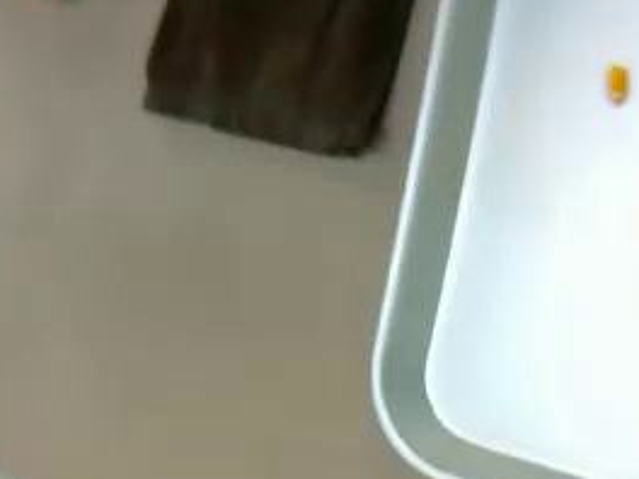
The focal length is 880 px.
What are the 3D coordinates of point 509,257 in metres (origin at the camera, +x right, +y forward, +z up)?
(0.086, 0.391, -0.008)

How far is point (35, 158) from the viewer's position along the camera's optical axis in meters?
0.584

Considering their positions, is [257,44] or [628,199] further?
[257,44]

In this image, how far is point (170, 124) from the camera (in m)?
0.513

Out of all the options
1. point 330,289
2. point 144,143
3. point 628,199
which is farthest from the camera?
point 144,143

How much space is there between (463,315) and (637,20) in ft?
0.507

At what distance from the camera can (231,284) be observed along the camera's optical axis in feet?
1.577

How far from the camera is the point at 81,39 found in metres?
0.564

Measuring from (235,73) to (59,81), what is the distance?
0.550ft

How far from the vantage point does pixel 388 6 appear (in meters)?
0.427

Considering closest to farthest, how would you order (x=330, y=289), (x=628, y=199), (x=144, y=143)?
(x=628, y=199) → (x=330, y=289) → (x=144, y=143)

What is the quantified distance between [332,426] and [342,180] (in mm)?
124

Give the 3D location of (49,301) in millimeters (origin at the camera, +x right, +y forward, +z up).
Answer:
(-179, 567, -41)

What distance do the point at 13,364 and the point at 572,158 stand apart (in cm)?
40.5

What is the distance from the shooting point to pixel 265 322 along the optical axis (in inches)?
18.35

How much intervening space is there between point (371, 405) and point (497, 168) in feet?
0.424

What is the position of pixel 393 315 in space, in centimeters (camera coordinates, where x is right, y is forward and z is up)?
(3.3, 39.3, -3.4)

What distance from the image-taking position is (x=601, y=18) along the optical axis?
1.222 ft

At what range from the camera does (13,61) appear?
1.989 feet

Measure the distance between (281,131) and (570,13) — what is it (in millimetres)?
158

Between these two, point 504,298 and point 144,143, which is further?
point 144,143

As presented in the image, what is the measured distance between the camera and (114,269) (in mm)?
533
